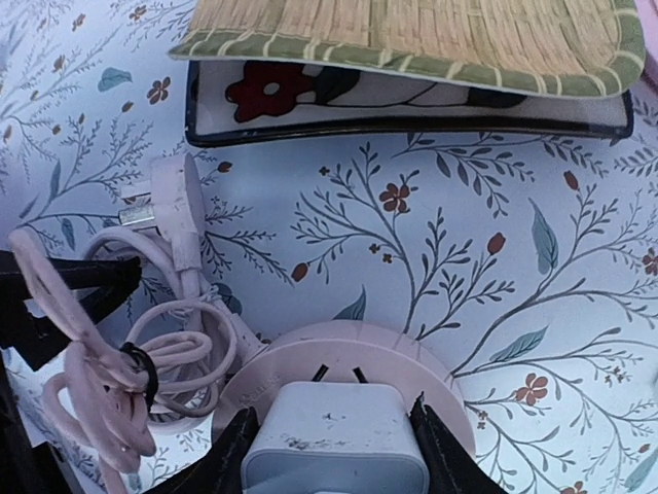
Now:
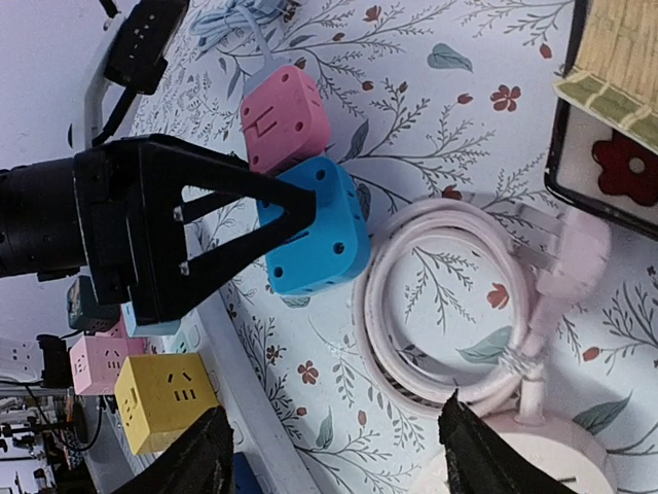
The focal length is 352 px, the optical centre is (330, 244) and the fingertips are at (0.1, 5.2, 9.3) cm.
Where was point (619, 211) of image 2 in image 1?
[256, 130]
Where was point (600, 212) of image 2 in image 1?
[237, 139]
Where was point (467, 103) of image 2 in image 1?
[129, 109]
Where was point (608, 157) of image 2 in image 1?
[241, 94]
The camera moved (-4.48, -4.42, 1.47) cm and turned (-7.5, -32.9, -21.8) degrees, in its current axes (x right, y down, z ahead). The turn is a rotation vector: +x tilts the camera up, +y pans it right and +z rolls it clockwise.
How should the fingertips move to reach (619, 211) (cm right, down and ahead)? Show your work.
Match in image 1: (256, 130)
Lens distortion: large, but it has little effect on this depth
With the camera's turn undone = (256, 130) rotated by (7.5, 32.9, 21.8) degrees = (530, 83)
Parallax in y = 83 − 211 = -128 px
Pixels from centre = 83 − 244 = -161 px
Depth = (focal length × move down − pixels from centre × move ahead) / parallax = (352 × (-4.42) − (-161) × 1.47) / (-128) = (-1555.84 − (-236.67)) / (-128) = -1319.17 / (-128) = 10.3 cm
Right of the camera ≈ 11.1 cm
Down from the camera ≈ -1.3 cm
Offset = (right, down, depth) − fingertips = (11.1, -1.3, 10.3) − (0.1, 5.2, 9.3) = (11.0, -6.5, 1.0) cm
Would closing now pinch that exact spot? no
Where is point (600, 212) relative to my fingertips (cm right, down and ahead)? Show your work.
Match in image 1: (237, 139)
Lens distortion: large, but it has little effect on this depth
With the camera's turn undone = (237, 139) rotated by (7.5, 32.9, 21.8) degrees = (503, 90)
Parallax in y = 90 − 212 = -122 px
Pixels from centre = 90 − 244 = -154 px
Depth = (focal length × move down − pixels from centre × move ahead) / parallax = (352 × (-4.42) − (-154) × 1.47) / (-122) = (-1555.84 − (-226.38)) / (-122) = -1329.46 / (-122) = 10.9 cm
Right of the camera ≈ 10.6 cm
Down from the camera ≈ -1.3 cm
Offset = (right, down, depth) − fingertips = (10.6, -1.3, 10.9) − (0.1, 5.2, 9.3) = (10.5, -6.5, 1.6) cm
Would closing now pinch that exact spot? no
